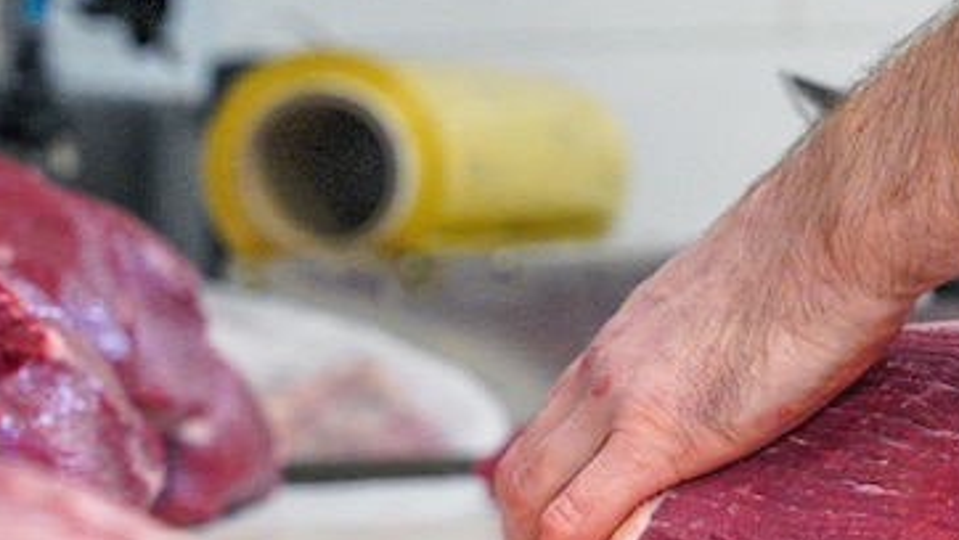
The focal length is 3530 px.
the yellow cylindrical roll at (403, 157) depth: 1.7 m
